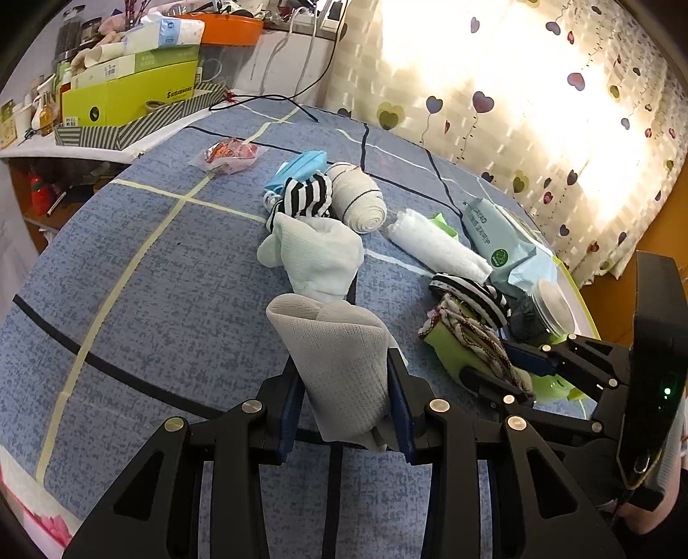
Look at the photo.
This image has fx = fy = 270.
### what depth is point <364, 334> at
(in inches)
Point <364, 334> sits about 3.7 inches away.

### distance camera point <286, 477>
(in inches)
4.2 inches, roughly.

### How far back from the lens is point <209, 386> in inches?
4.9 inches from the camera.

